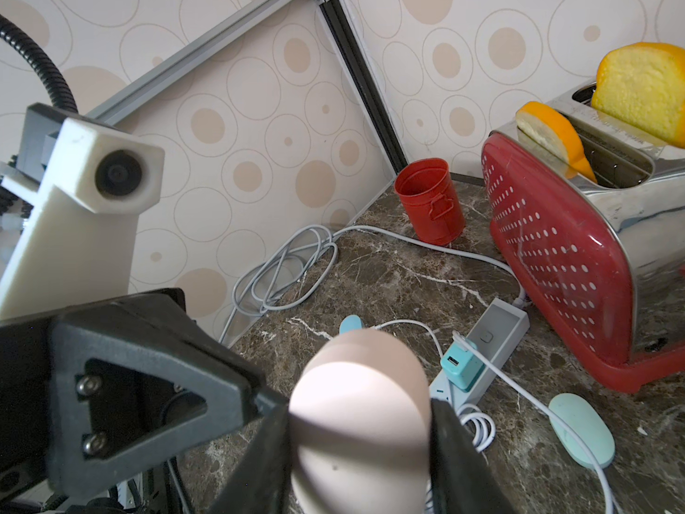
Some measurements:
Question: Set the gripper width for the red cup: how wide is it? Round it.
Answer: I'd put it at 9cm.

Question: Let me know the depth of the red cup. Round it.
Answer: Roughly 55cm from the viewpoint.

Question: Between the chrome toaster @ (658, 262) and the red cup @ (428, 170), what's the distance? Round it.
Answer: About 36cm apart.

